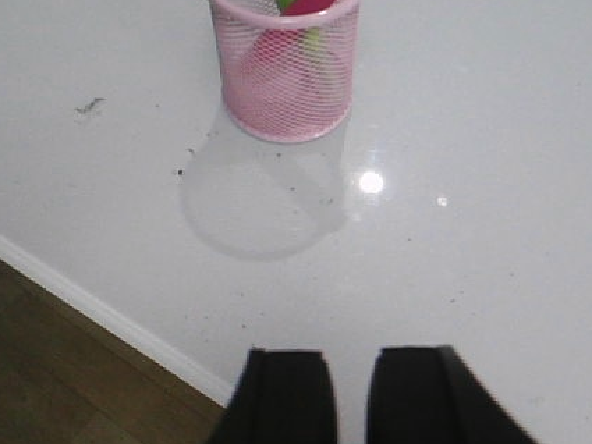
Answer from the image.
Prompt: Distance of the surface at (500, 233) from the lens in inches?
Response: roughly 15 inches

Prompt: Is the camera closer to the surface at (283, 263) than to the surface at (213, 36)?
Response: yes

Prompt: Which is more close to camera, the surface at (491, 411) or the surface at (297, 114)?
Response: the surface at (491, 411)

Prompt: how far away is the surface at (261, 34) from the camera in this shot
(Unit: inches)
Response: roughly 13 inches

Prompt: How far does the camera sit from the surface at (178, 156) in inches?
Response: roughly 16 inches

